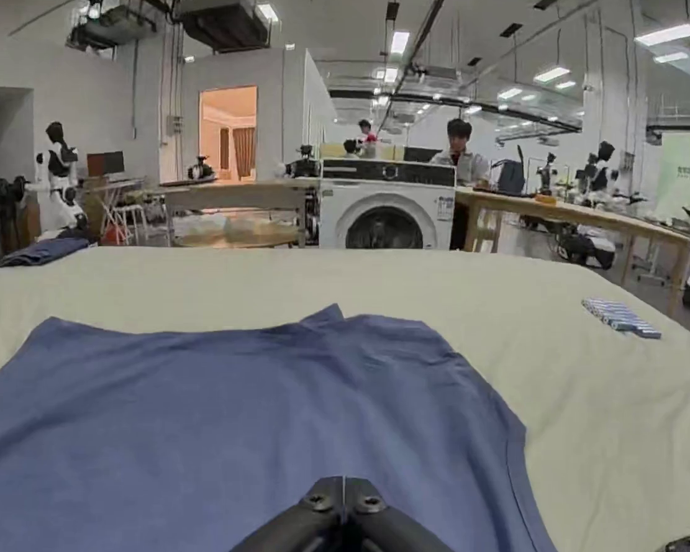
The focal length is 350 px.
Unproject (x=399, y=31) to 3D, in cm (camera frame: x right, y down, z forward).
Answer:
(102.5, -470.1, 575.3)

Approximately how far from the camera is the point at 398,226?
5.226ft

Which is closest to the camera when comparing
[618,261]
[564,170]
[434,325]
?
[434,325]

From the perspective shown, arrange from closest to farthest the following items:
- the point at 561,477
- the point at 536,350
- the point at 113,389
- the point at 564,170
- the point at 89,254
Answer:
the point at 561,477 < the point at 113,389 < the point at 536,350 < the point at 89,254 < the point at 564,170

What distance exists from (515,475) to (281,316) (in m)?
0.419

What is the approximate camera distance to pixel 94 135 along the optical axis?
4.568m

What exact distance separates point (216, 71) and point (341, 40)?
148.77 inches

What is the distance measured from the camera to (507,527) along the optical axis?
201 mm

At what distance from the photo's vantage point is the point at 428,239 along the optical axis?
1.585 m

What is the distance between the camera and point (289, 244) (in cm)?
186.0

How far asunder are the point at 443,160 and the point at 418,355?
8.817 ft

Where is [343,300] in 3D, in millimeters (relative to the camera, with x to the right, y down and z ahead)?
(-3, 45, 639)

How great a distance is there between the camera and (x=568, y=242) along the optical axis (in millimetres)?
3740

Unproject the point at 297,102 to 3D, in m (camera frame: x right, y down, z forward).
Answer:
(-0.849, -3.189, 5.976)

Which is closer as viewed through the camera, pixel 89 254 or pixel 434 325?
pixel 434 325

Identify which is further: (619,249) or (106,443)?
(619,249)

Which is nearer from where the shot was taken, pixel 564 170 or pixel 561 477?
pixel 561 477

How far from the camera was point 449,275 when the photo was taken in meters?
0.819

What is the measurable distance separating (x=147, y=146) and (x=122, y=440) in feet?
21.506

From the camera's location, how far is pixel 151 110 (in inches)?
205.40

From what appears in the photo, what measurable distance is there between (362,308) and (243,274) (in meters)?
0.324

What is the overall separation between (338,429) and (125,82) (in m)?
7.158

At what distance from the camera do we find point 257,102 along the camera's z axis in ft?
19.567
